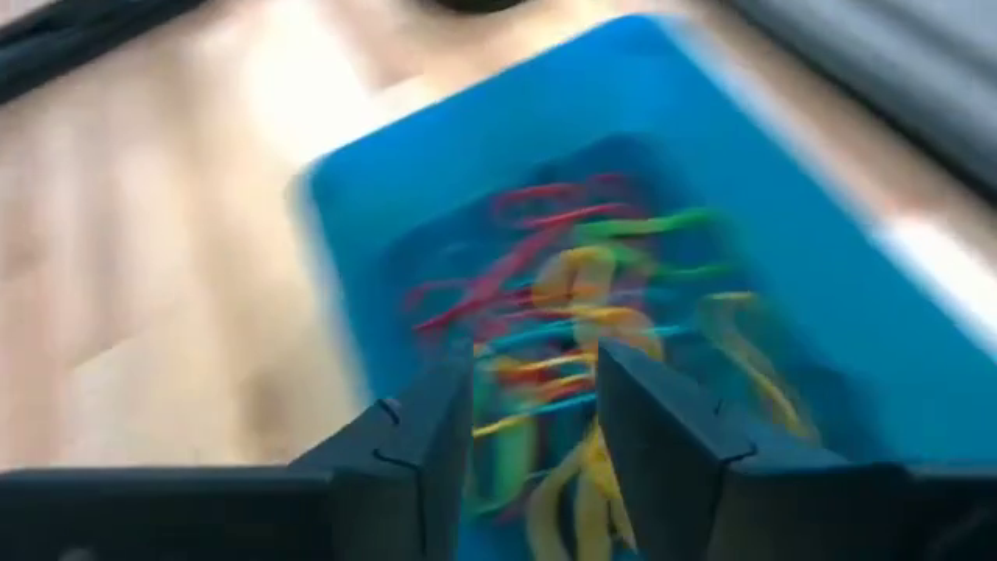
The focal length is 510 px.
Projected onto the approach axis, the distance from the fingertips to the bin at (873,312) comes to 0.077 metres.
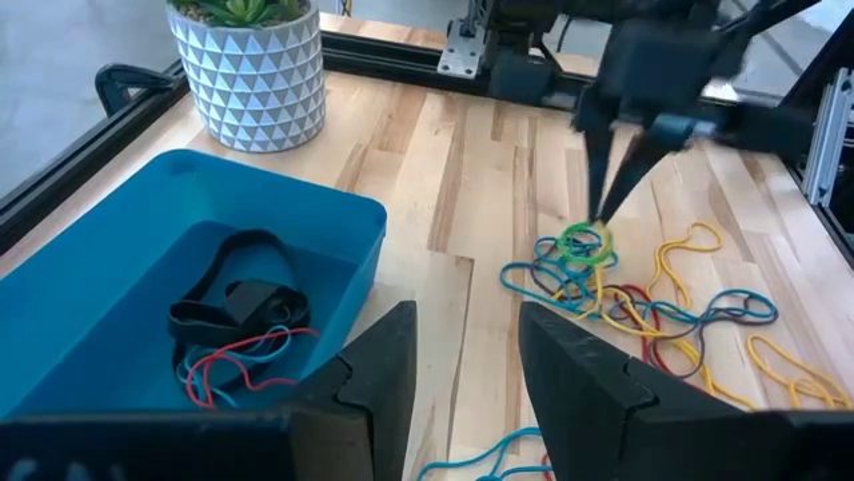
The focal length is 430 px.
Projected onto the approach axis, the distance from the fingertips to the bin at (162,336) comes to 0.161 metres.
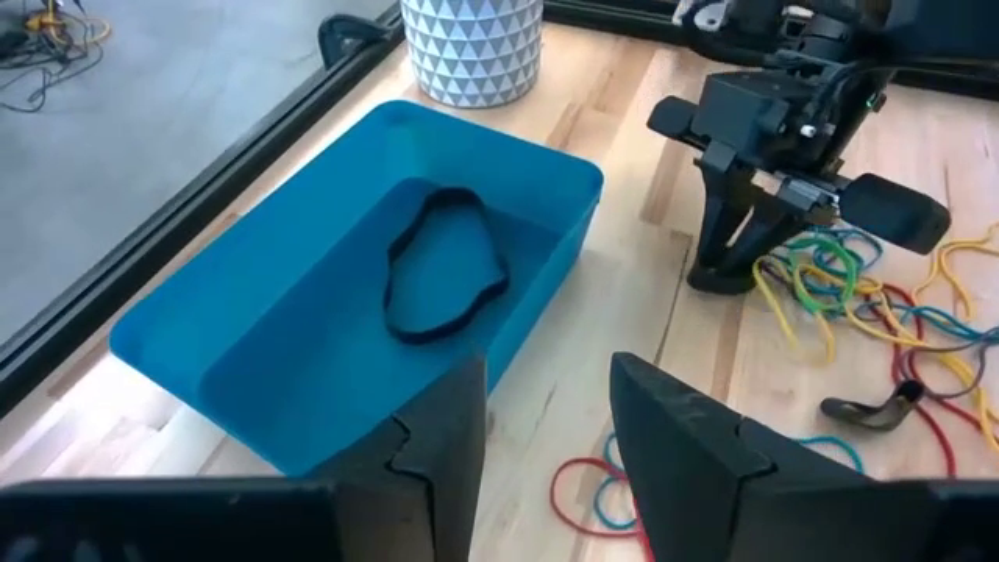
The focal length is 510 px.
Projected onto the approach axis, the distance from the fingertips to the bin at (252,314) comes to 0.218 metres.
